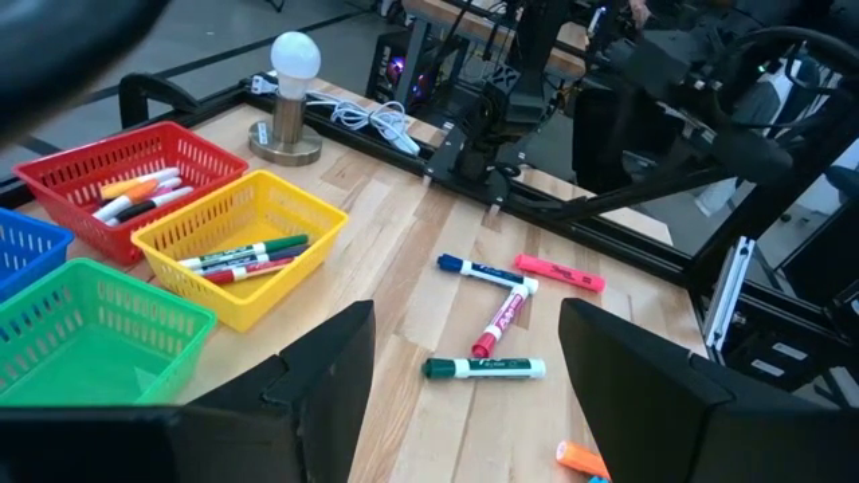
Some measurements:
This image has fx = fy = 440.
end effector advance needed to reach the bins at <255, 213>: 35cm
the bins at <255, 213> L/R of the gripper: left
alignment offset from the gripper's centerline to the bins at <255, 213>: left: 20cm, then down: 7cm
